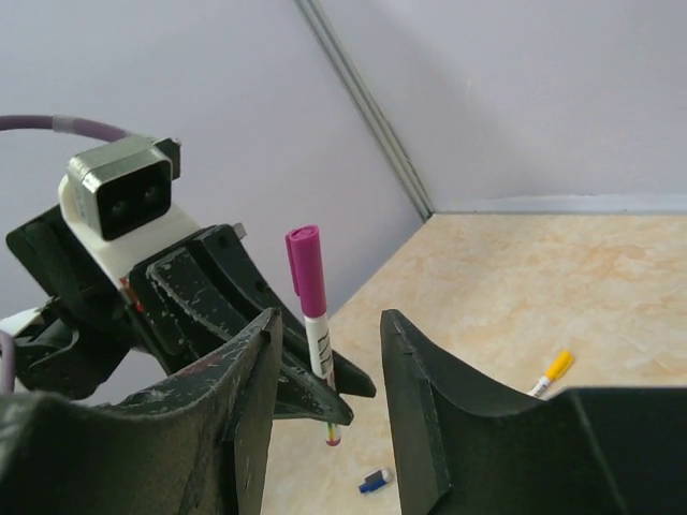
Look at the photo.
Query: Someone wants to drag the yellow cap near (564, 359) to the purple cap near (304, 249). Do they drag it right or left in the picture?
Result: Left
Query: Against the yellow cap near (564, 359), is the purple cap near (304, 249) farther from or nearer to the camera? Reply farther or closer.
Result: Closer
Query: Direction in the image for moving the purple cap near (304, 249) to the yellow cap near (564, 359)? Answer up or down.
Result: Down
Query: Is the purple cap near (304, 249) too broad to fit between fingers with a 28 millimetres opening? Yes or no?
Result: No
